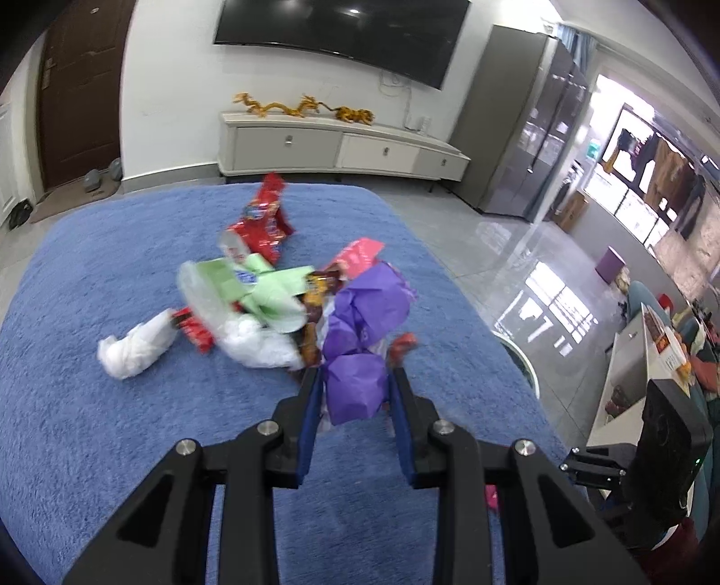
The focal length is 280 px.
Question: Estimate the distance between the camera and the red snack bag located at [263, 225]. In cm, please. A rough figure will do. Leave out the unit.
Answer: 25

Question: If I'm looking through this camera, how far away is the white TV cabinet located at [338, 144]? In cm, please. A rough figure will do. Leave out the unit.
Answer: 135

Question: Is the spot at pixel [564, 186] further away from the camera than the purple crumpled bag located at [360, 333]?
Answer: Yes

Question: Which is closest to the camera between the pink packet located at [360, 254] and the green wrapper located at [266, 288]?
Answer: green wrapper

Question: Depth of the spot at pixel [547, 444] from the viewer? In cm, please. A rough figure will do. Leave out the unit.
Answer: 20

